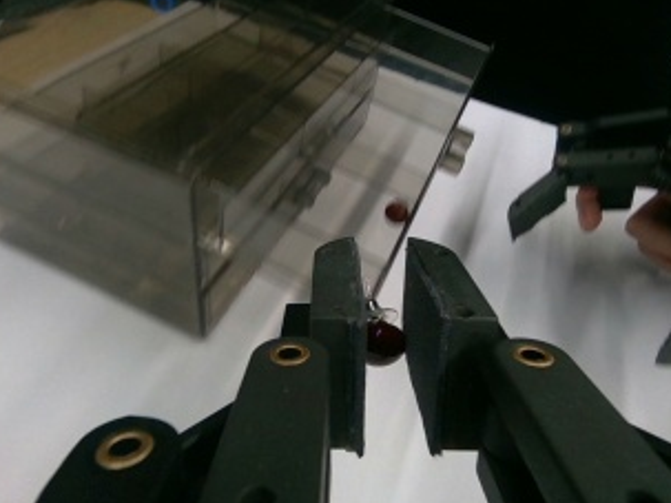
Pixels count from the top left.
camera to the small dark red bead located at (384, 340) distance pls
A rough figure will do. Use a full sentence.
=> The estimated depth of the small dark red bead located at (384, 340) from the camera is 0.09 meters.
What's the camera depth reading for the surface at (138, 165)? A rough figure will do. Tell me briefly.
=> The surface at (138, 165) is at a depth of 0.17 meters.
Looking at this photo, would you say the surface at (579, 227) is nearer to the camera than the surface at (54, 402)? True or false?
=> False
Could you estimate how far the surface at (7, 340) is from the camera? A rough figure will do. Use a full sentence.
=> From the viewpoint of this photo, the surface at (7, 340) is 0.23 meters away.
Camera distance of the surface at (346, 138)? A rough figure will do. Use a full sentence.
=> The distance between the camera and the surface at (346, 138) comes out to 0.35 meters.
